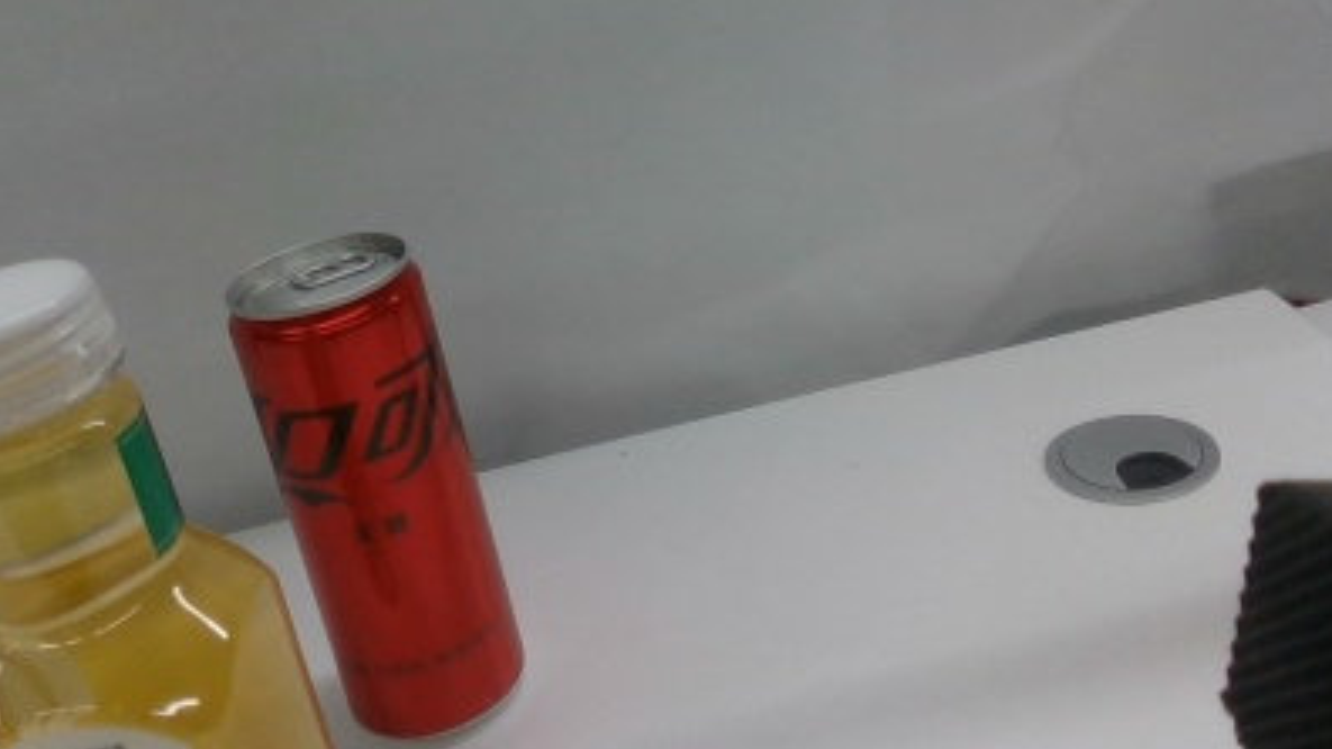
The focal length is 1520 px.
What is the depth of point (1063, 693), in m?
0.429
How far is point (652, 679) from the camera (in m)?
0.472
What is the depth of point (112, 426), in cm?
28.6
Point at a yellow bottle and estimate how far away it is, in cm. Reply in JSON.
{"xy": [116, 605], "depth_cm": 29.0}
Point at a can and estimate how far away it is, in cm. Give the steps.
Location: (379, 480)
Edge pixels: (308, 244), (453, 729)
Size in the image = √((453 − 308)² + (729 − 244)²) = 506 px
Actual size ≈ 15.3 cm
Distance = focal length × actual size ÷ size in the image = 1520 × 15.3 ÷ 506 = 46.0 cm
